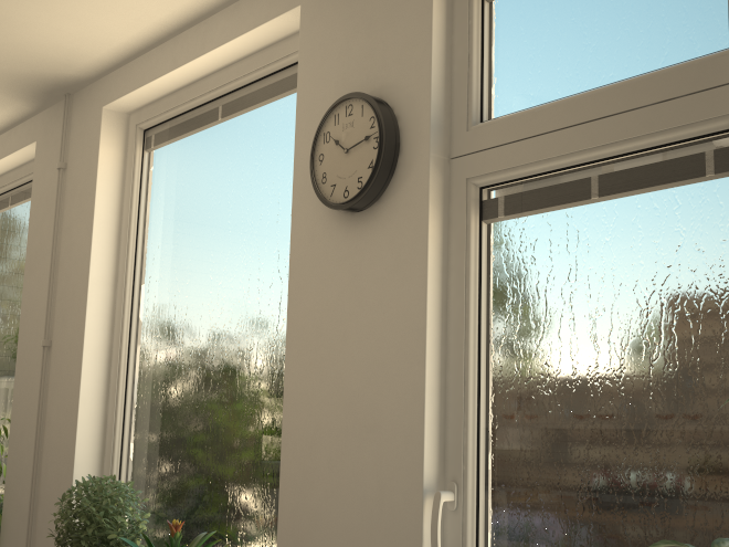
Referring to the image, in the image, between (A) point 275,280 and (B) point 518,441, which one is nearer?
(B) point 518,441

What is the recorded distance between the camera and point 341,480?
115 inches

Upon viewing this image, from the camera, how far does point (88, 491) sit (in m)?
3.95

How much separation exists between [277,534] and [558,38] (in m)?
1.75

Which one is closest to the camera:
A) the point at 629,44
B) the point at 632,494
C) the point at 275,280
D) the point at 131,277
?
the point at 632,494

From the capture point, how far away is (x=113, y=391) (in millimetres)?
4458

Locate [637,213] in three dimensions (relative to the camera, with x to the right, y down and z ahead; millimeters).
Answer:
(671, -146, 2378)

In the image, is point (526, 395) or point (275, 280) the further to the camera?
point (275, 280)

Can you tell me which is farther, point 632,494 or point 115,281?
point 115,281

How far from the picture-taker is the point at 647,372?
7.54 ft

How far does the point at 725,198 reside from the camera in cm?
220

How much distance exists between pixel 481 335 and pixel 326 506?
28.8 inches

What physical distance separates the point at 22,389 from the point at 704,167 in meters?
3.72

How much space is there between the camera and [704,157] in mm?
2253

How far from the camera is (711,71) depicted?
7.30ft

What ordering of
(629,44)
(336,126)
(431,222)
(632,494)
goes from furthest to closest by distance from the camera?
(336,126), (431,222), (629,44), (632,494)

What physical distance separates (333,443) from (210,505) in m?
1.02

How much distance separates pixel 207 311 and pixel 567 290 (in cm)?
188

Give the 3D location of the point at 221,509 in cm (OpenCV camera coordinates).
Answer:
(-54, 89, 373)

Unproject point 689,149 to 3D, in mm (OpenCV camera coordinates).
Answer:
(770, -293, 2288)

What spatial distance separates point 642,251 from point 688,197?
173 mm

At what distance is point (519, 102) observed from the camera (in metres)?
2.73

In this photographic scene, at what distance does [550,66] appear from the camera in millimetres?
2659
